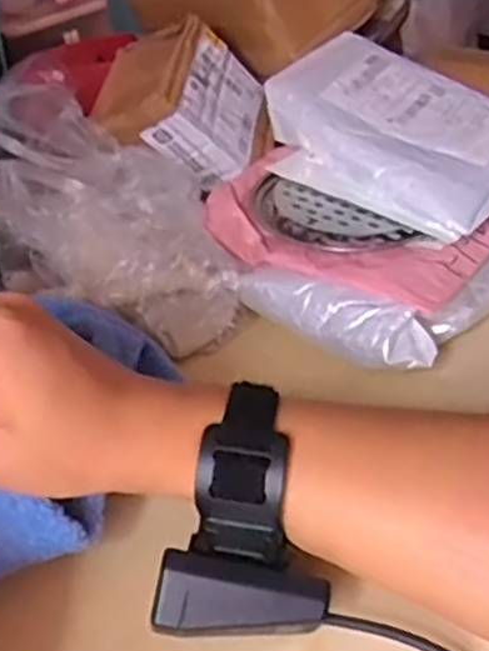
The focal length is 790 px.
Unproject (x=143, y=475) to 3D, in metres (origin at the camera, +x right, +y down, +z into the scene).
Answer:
(-0.041, 0.061, 0.323)

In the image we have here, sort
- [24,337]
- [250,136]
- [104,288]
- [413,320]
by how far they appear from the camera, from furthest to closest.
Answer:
[250,136]
[104,288]
[413,320]
[24,337]

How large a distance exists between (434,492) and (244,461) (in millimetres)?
77

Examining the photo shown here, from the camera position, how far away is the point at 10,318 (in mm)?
303

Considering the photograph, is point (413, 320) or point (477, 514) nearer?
point (477, 514)

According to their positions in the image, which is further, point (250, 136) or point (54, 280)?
point (250, 136)

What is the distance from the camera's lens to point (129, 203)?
506 mm

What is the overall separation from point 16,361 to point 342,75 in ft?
1.196

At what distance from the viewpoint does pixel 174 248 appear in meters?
0.511

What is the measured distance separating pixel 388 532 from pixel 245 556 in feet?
0.193

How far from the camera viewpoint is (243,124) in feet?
1.967

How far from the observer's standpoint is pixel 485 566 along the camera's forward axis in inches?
11.90

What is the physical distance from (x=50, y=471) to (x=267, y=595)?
0.100m

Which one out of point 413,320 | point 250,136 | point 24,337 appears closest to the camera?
point 24,337

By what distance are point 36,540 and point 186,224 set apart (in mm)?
245

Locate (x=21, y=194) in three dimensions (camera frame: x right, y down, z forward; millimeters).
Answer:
(-144, -85, 514)

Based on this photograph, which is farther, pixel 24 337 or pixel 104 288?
pixel 104 288

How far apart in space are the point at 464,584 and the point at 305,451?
80 mm

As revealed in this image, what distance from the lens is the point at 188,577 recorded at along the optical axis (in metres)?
0.318

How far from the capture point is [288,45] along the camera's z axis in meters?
0.591

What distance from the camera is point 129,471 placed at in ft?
1.055

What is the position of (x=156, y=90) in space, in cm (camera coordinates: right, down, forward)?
(-5.9, -16.0, 53.4)

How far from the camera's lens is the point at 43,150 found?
546 mm
